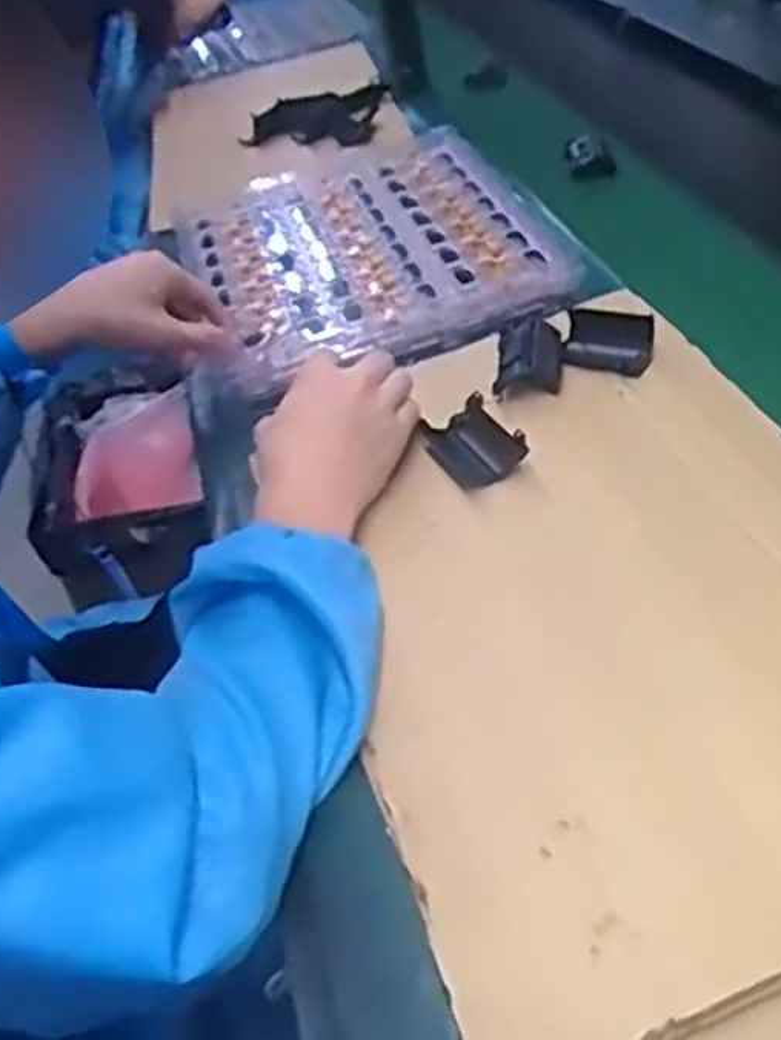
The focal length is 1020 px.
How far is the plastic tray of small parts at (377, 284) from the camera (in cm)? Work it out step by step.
Edges: (216, 377), (576, 259)
Physical size ≈ 33.6 cm
Size in the image = √((576 − 216)² + (377 − 259)²) = 379 px
Depth = focal length × physical size / size in the image = 1020 × 33.6 / 379 = 90.4 cm
